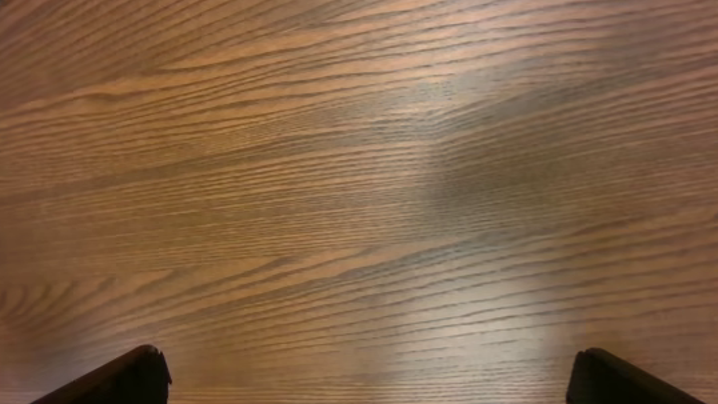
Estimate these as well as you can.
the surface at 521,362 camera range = 13 inches
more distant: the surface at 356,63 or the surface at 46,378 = the surface at 46,378
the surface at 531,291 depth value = 12 inches
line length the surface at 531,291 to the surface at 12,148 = 18 inches
